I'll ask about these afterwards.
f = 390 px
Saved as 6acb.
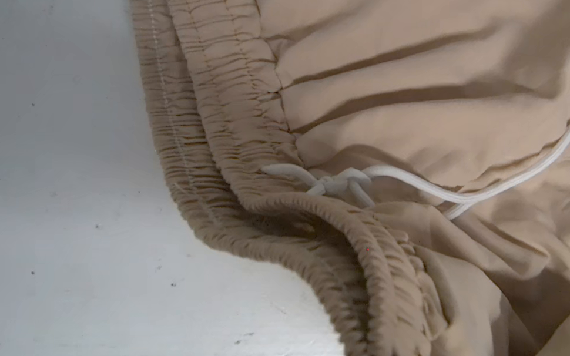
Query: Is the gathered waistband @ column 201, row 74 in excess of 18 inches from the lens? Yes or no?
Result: no
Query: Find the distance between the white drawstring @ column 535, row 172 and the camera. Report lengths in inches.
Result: 9.3 inches
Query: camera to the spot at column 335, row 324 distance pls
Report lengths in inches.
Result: 4.0 inches
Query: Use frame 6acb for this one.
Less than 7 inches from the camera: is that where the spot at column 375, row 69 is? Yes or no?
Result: no
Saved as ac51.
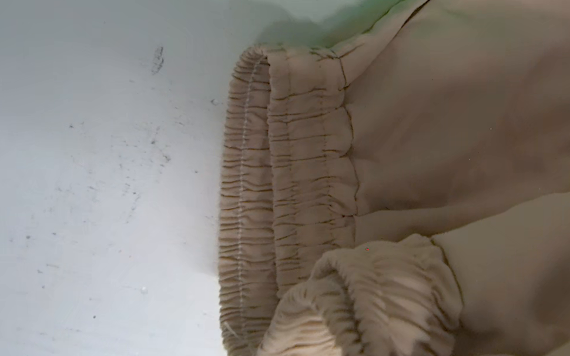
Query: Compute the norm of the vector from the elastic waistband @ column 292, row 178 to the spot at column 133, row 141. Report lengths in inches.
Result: 2.9 inches
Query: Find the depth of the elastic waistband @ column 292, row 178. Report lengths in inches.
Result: 7.9 inches
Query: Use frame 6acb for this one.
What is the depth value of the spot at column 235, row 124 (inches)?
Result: 8.6 inches
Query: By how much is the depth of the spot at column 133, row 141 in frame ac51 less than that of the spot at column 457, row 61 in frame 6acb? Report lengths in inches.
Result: 1.2 inches
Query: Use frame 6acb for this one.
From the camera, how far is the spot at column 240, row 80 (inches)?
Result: 8.7 inches
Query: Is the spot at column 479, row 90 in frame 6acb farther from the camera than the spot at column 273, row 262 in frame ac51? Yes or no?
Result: yes
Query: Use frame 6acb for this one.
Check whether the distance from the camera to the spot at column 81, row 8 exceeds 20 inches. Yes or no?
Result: no
